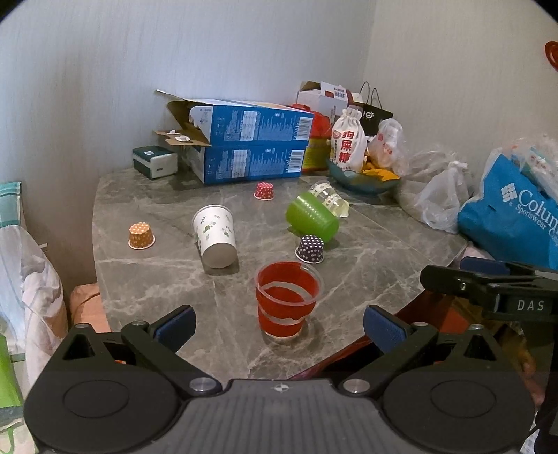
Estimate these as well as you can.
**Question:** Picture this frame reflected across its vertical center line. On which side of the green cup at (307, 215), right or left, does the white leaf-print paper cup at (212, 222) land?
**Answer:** Right

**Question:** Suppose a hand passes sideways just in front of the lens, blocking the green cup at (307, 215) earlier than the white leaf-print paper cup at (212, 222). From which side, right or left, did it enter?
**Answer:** Right

